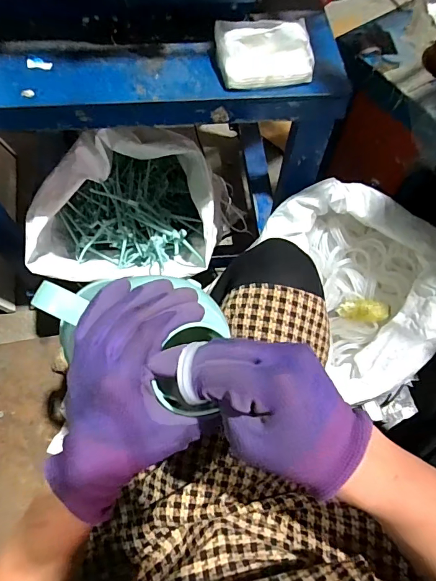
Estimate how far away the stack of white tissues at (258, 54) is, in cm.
53.4
